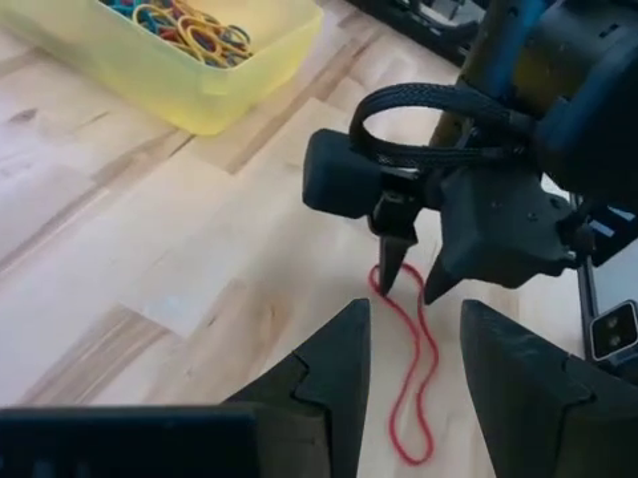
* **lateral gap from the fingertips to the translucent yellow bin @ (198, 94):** 13.7 centimetres to the left.
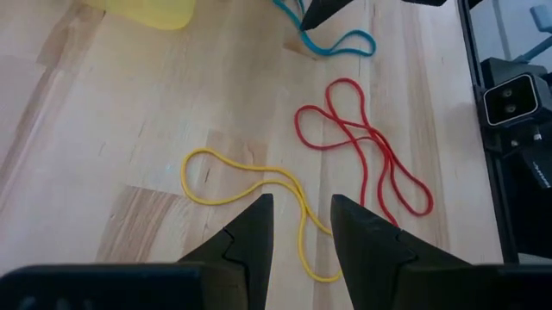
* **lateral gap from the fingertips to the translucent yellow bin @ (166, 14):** 9.6 centimetres to the left.
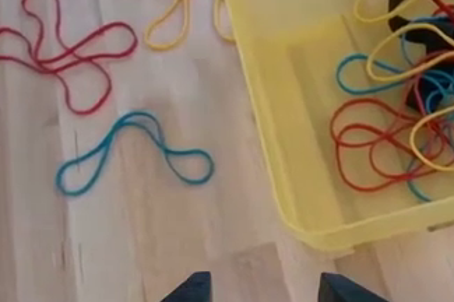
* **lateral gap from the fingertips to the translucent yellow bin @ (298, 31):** 3.8 centimetres to the right.
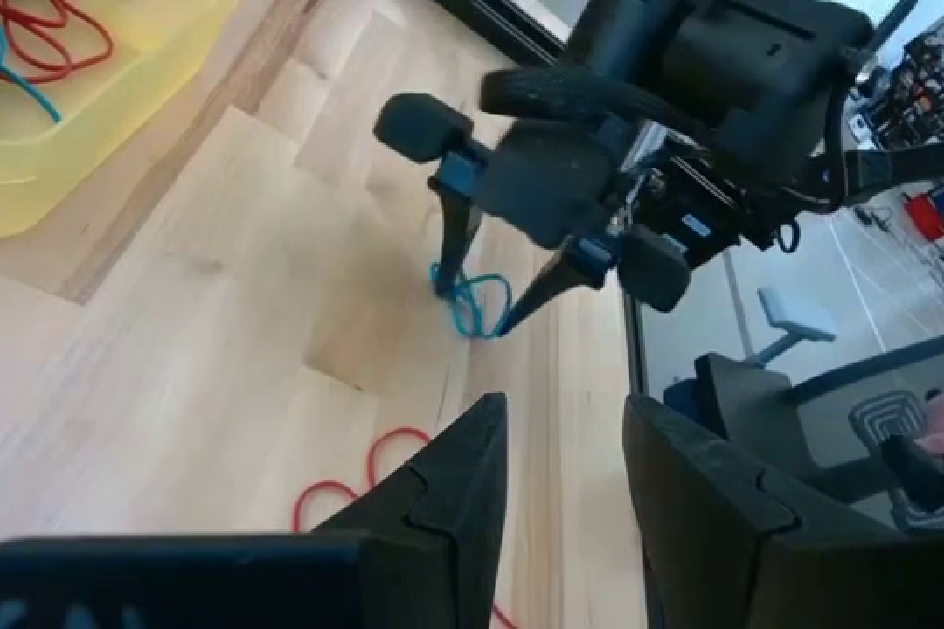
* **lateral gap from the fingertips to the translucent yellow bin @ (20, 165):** 17.5 centimetres to the left.
